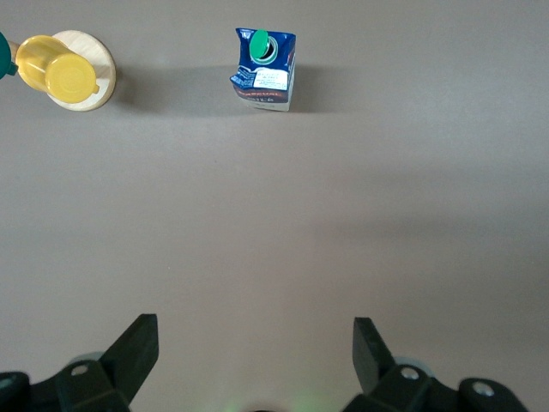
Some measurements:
How should the TCP move vertically in its camera image, up or down, to point straight at the green round cap @ x=260, y=39?
1: down
2: up
=> 2
From the fingertips, how far forward (along the gripper axis) is the green round cap @ x=260, y=39?
1: 22.9 centimetres
2: 12.8 centimetres
3: 7.2 centimetres
=> 1
